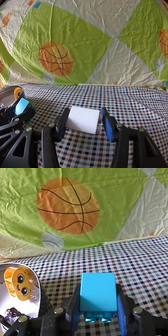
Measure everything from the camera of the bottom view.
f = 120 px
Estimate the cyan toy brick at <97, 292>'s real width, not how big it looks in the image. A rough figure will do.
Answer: Probably around 30 mm.
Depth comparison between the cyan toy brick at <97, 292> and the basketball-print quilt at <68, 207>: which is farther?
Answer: The basketball-print quilt is further.
